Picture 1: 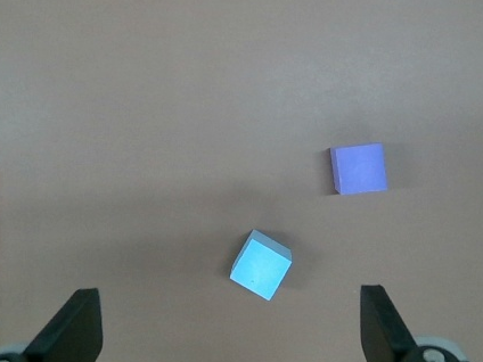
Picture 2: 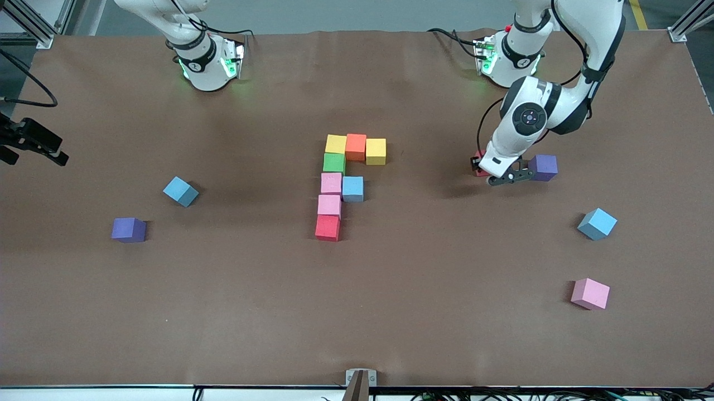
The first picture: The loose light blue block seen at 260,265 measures 6 centimeters across.
